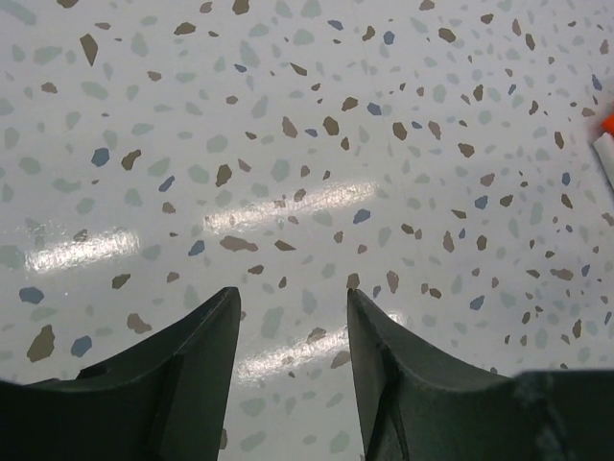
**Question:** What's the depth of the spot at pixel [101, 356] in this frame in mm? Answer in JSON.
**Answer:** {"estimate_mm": 276}

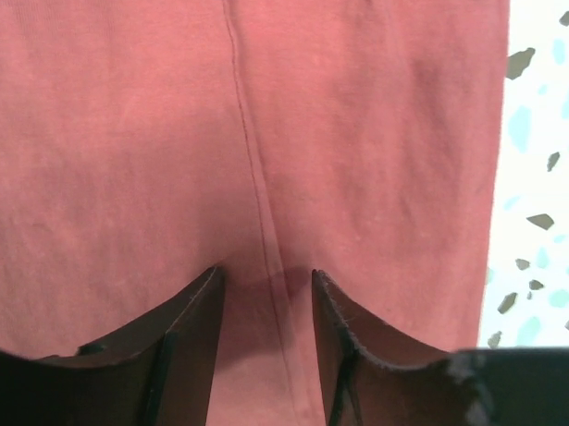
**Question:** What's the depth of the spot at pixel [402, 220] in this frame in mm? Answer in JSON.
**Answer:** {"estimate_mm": 168}

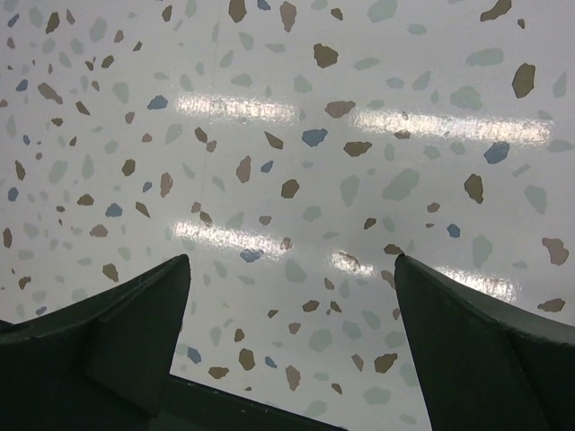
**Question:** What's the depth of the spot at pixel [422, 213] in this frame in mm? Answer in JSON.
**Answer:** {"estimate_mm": 241}

